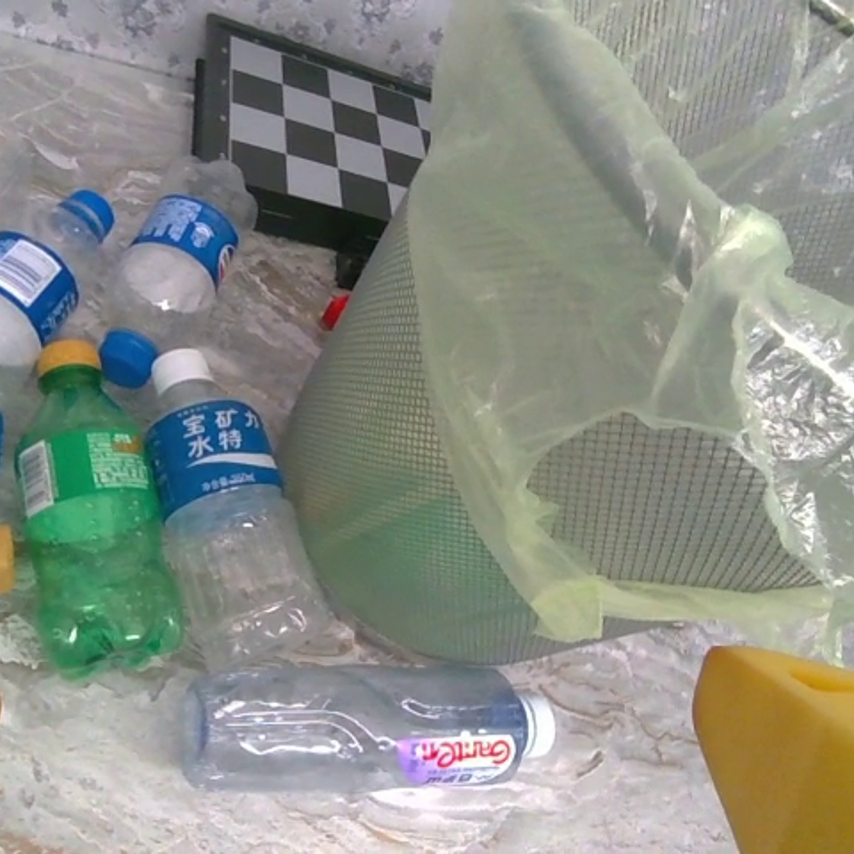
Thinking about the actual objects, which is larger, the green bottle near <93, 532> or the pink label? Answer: The green bottle.
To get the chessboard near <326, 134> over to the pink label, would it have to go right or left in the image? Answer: Right.
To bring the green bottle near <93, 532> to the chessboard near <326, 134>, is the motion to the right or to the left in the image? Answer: Right.
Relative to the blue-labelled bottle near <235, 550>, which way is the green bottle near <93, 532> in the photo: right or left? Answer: Left.
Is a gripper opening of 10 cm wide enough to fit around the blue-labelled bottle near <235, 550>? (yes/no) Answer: Yes.
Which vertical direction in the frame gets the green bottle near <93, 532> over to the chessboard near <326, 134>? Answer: Up.
